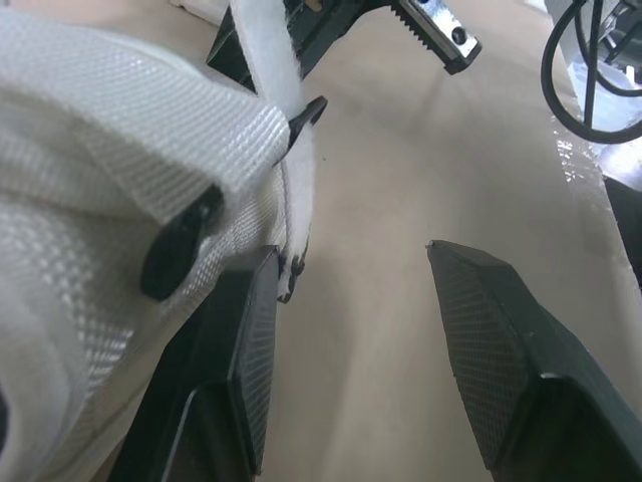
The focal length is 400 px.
What distance is there between the spot at (266, 410) and the loose white strap at (271, 60) in centimetres? No need to be exact.
Around 8 cm.
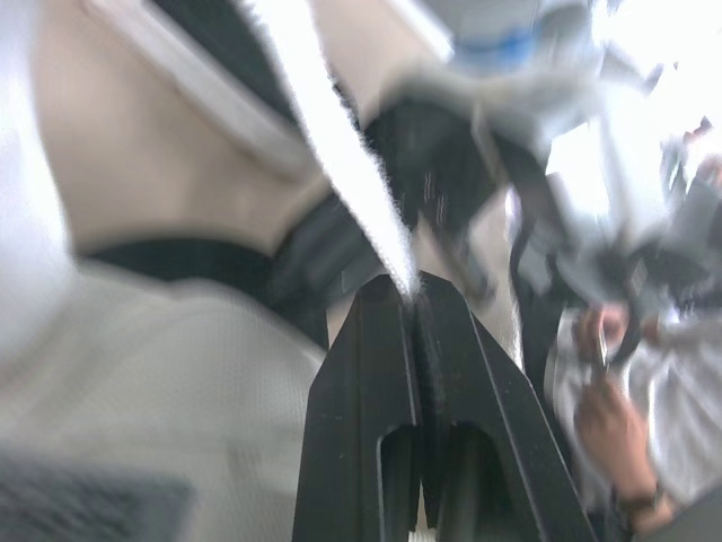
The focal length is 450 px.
What distance is there between the spot at (390, 309) and the spot at (114, 101) in centimetres? No need to be exact.
Around 18 cm.
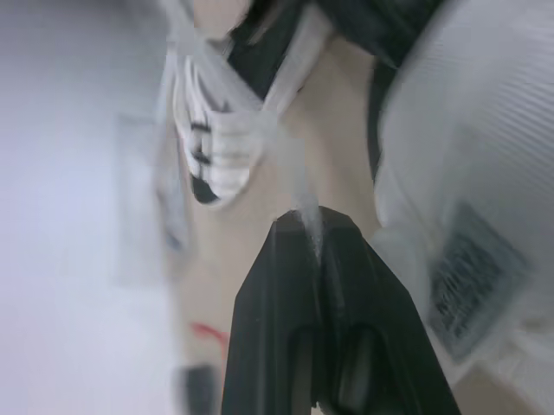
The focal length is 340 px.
What distance is there between the spot at (276, 73) and the spot at (345, 270) in centimetres? No need to be exact.
Around 19 cm.
